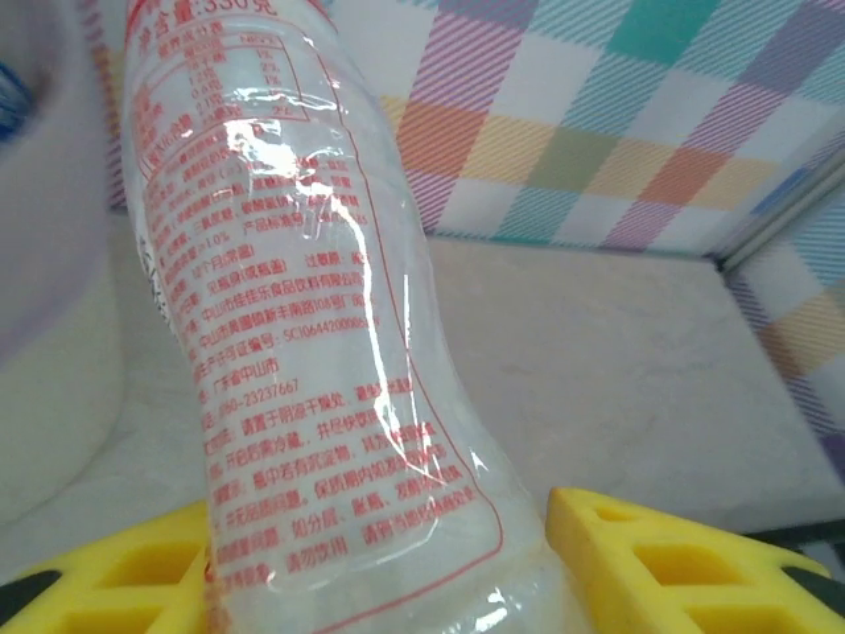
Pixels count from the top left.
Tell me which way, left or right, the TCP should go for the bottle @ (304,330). left
